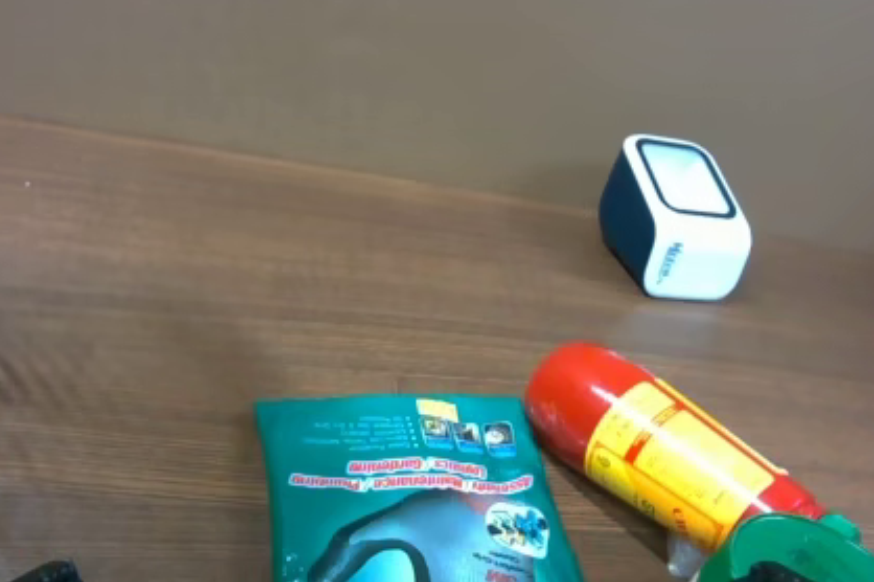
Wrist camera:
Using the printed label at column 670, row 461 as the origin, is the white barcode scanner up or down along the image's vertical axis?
up
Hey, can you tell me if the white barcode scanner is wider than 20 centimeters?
no
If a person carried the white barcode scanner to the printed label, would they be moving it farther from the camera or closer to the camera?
closer
